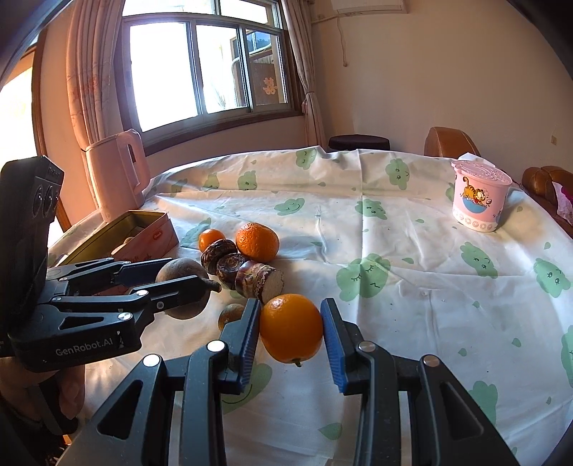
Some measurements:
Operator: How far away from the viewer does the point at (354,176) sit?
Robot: 35.6 cm
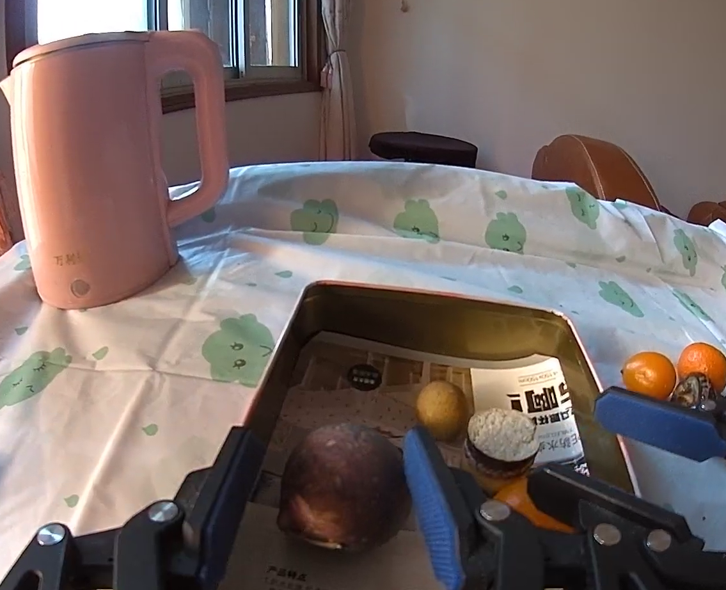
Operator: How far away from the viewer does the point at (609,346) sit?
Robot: 25.0 cm
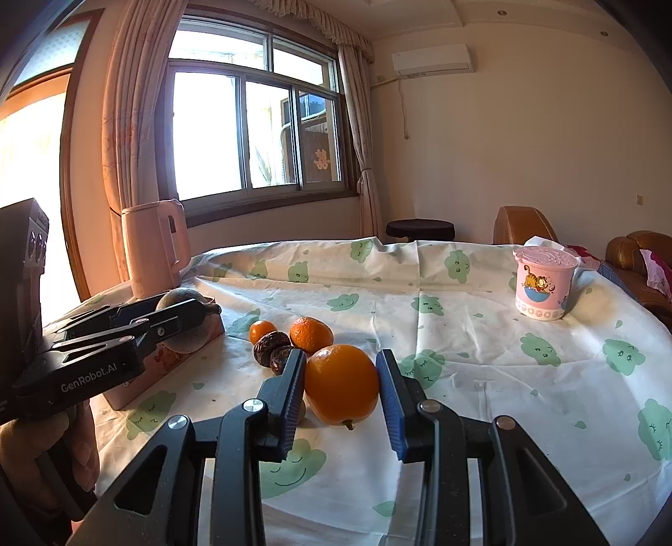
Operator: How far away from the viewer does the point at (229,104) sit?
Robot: 126.8 cm
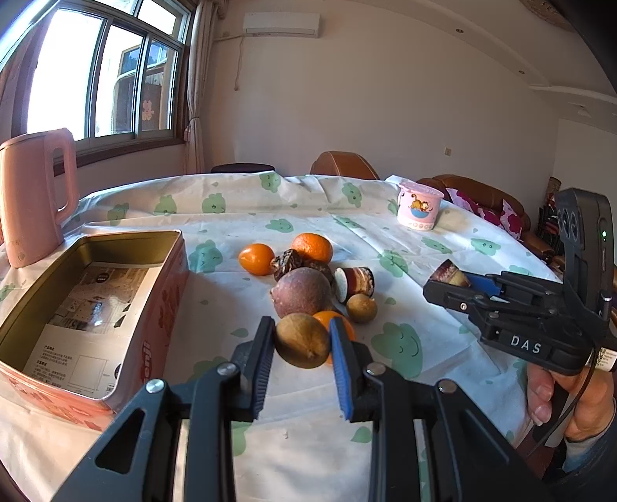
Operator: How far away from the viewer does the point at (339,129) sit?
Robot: 232.0 cm
